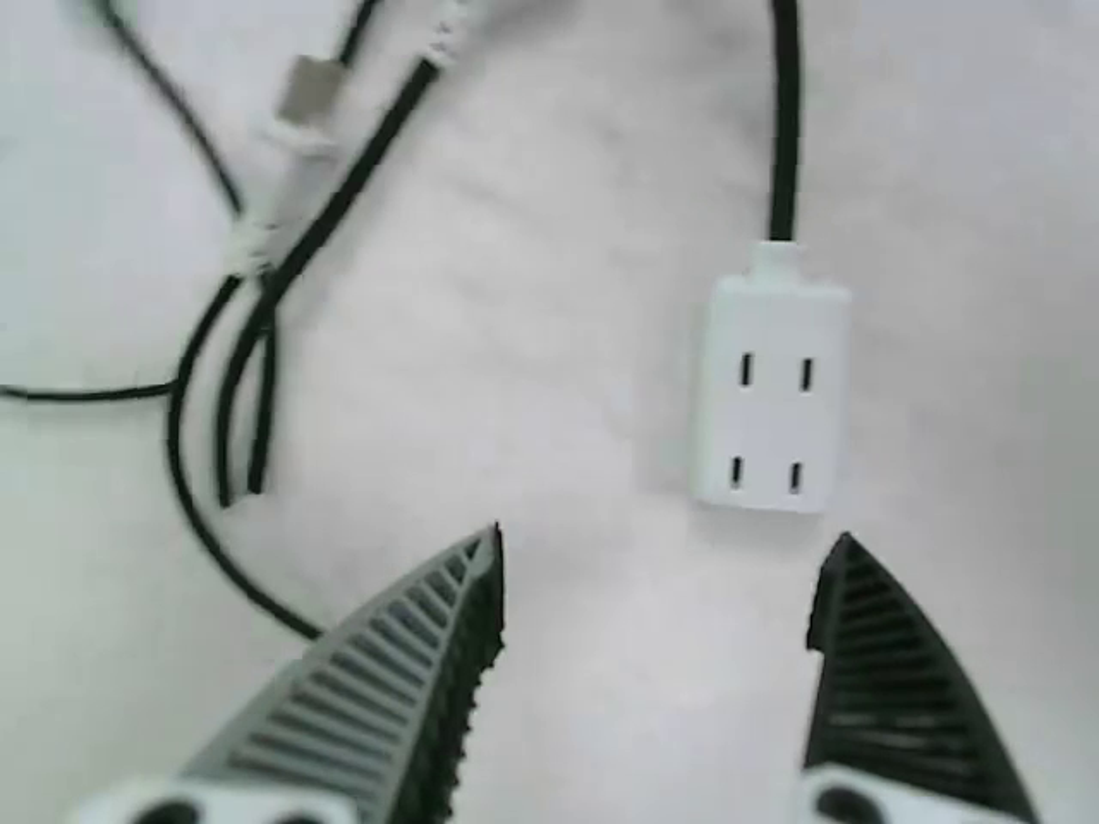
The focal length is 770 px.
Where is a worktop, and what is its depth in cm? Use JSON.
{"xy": [550, 258], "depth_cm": 18.2}
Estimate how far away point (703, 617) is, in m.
0.190
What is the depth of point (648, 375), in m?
0.183
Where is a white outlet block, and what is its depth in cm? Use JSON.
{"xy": [771, 400], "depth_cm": 17.8}
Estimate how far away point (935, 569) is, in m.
0.178
